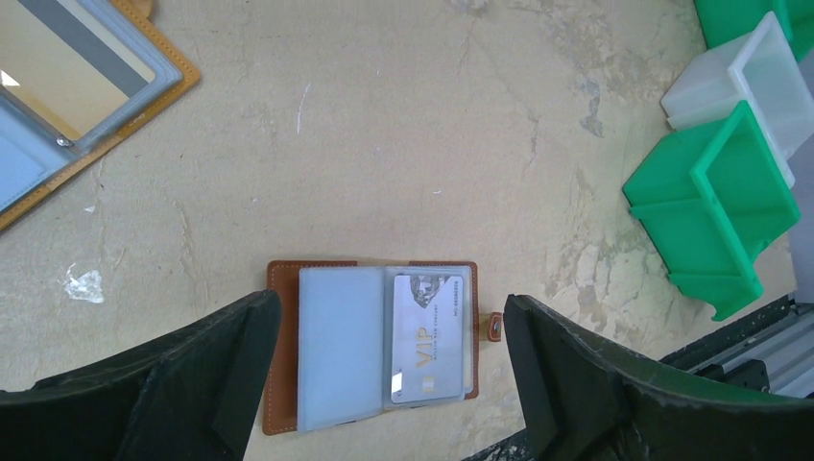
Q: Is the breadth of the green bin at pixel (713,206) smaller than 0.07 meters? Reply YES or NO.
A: NO
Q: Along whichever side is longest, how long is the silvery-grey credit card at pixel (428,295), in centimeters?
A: Roughly 8.7 centimeters at its longest.
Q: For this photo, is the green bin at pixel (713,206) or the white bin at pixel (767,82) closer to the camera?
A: The green bin is nearer the lens.
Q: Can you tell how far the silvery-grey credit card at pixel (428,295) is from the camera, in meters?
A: Its depth is about 0.294 meters.
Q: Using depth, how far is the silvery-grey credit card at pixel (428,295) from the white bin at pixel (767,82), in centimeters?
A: roughly 47.1 centimeters
